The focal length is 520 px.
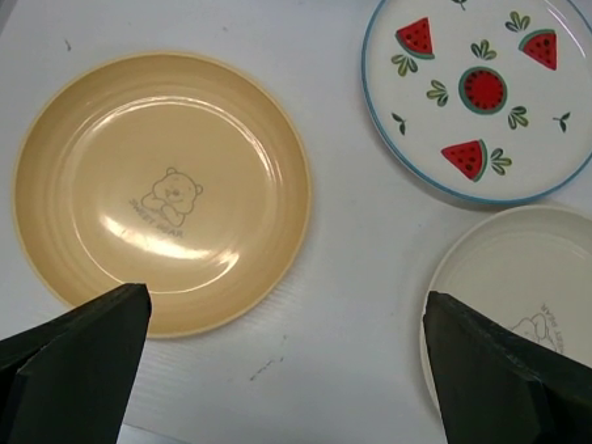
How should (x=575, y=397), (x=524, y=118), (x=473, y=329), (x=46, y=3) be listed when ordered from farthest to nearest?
1. (x=524, y=118)
2. (x=46, y=3)
3. (x=473, y=329)
4. (x=575, y=397)

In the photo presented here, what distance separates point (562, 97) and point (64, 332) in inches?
17.15

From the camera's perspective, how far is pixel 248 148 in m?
0.38

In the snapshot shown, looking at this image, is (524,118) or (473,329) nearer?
(473,329)

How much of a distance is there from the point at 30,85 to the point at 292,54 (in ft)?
0.64

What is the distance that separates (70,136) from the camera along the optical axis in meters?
0.36

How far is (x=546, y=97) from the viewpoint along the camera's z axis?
1.384 ft

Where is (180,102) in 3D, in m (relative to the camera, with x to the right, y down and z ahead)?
(-0.084, -0.086, 0.377)

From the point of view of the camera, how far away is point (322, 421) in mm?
355

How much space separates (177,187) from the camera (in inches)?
14.53

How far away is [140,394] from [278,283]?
0.396 ft

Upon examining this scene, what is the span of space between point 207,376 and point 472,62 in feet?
1.05

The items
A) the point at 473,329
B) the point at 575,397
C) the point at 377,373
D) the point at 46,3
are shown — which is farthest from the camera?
the point at 46,3

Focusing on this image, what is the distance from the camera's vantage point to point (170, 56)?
1.203ft

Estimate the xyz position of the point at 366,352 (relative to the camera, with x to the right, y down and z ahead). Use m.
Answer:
(0.051, 0.095, 0.367)

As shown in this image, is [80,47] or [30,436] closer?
[30,436]

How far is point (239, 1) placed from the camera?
40.6 cm

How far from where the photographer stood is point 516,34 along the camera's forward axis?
430 millimetres

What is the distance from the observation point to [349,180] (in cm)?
38.9

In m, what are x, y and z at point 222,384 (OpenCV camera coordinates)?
(-0.051, 0.113, 0.353)

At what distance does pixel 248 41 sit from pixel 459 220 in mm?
213

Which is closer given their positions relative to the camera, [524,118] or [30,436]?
[30,436]

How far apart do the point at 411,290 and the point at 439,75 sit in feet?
0.57
